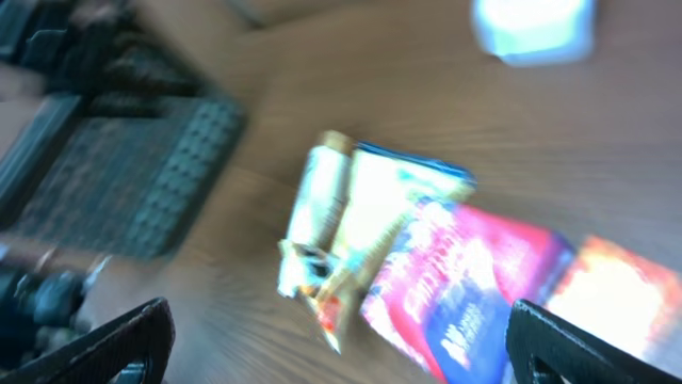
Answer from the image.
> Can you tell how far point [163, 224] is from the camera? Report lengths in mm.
626 millimetres
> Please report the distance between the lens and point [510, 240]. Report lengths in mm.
250 millimetres
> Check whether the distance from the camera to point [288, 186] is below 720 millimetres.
yes
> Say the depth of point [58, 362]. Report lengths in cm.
6.1 centimetres
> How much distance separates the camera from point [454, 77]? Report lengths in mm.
427 millimetres
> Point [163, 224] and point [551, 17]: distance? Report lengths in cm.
64.1 centimetres
